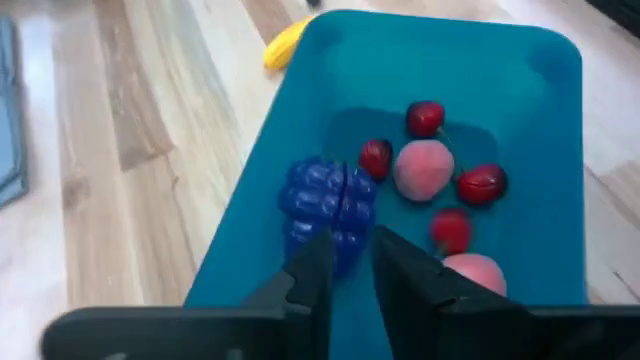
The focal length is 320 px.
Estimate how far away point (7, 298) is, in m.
0.194
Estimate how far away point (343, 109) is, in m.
0.218
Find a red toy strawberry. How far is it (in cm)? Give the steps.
Position in the image: (481, 183)
Edges: (478, 166), (485, 204)
Size in the image = sqrt((485 - 478)^2 + (204 - 166)^2) = 39 px
Actual size: about 2.1 cm
Depth = focal length * actual size / size in the image = 320 * 2.1 / 39 = 17.2 cm
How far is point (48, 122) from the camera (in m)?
0.255
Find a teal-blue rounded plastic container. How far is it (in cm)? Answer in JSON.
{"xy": [376, 61], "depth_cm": 18.8}
